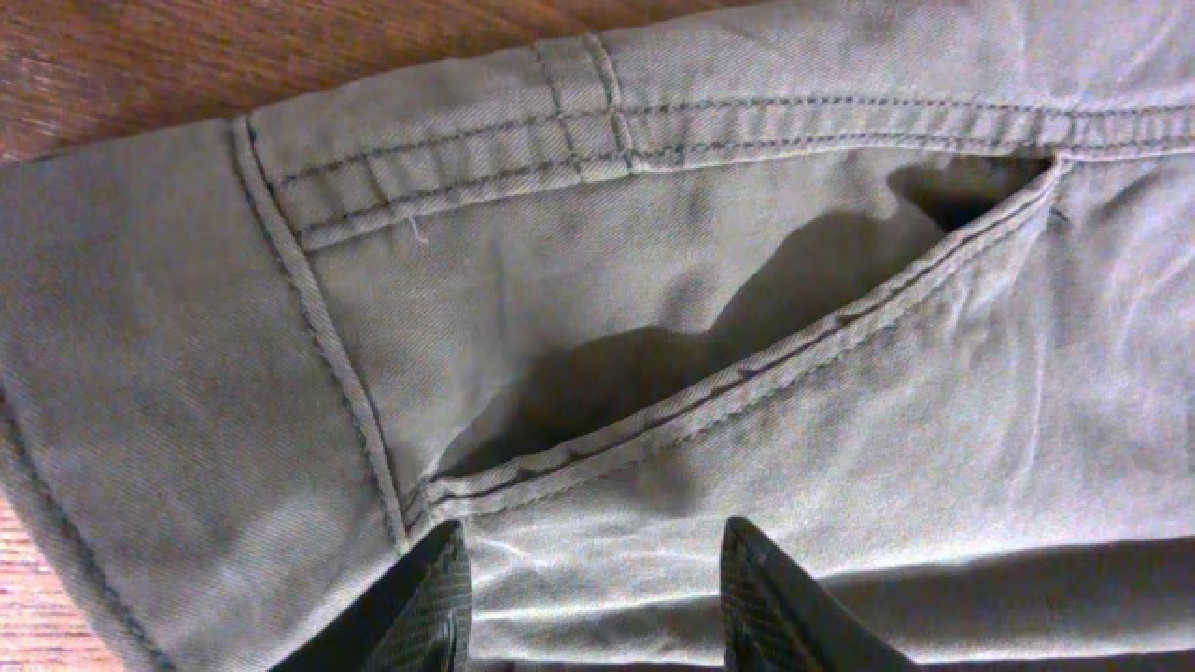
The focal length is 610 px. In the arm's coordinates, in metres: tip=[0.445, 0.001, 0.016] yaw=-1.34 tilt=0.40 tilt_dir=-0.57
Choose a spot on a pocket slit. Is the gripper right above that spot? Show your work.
Pocket slit: at (749, 374)
Where the gripper would land: (573, 514)
Gap right in the picture ~ 0.030 m
Gap up in the picture ~ 0.025 m
Picture right, in the arm's axes = (cos(yaw), sin(yaw)) = (cos(-1.34), sin(-1.34)) = (0.229, -0.973)
Picture up, in the arm's axes = (-sin(yaw), cos(yaw)) = (0.973, 0.229)
Move = gap right * picture right + gap up * picture up = 0.030 * (0.229, -0.973) + 0.025 * (0.973, 0.229) = (0.031, -0.023) m
Target = tip + move = (0.445, 0.001) + (0.031, -0.023) = (0.476, -0.022) m
Distance to move = sqrt(0.031**2 + (-0.023)**2) = 0.039 m
Lined up (within 0.02 m)? 0.039 >= 0.02, so no
